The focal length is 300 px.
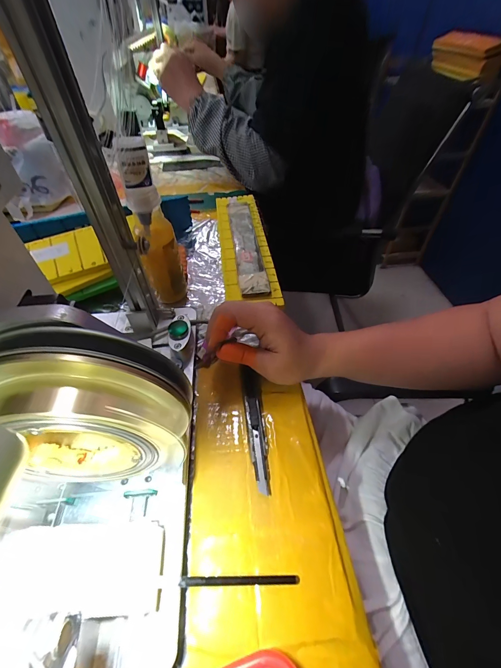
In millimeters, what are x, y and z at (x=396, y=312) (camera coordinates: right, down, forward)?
(804, -118, 1656)

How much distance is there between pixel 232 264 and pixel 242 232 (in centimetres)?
8.5

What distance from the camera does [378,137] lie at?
1114mm

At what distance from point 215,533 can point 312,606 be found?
9.0 cm

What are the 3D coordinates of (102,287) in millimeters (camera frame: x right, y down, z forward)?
(-224, -70, 456)

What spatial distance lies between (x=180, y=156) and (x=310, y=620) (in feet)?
3.184

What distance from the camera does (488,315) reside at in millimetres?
342

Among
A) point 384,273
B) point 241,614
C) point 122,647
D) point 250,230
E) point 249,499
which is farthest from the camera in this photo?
point 384,273

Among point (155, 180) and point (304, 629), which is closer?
point (304, 629)

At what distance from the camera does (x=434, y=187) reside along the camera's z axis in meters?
1.252

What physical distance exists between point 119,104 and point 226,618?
43.09 inches

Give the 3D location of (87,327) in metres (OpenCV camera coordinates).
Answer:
(-0.083, -0.003, 0.154)

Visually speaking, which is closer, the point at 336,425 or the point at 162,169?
the point at 336,425

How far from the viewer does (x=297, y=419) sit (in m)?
0.330

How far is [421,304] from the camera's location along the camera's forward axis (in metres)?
1.621

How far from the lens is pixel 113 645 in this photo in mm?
203

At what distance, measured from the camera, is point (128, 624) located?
0.212m

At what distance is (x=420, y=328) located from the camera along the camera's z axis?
0.371 metres

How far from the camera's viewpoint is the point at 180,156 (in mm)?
842

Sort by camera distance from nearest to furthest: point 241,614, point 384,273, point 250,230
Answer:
point 241,614
point 250,230
point 384,273

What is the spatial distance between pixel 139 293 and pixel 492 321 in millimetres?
402

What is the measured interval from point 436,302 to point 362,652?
67.07 inches

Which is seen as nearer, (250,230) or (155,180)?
(250,230)
